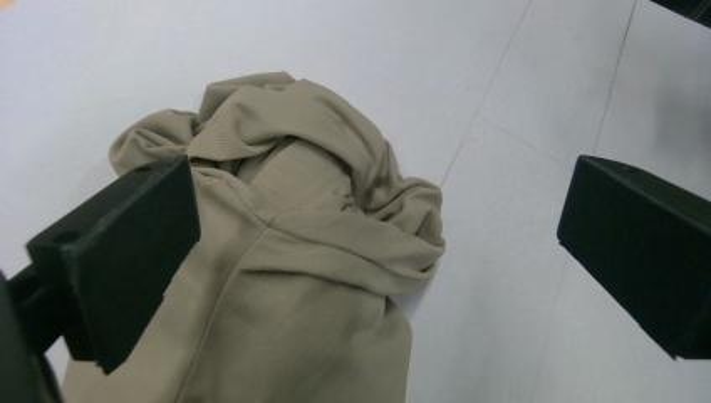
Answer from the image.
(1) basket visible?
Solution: No.
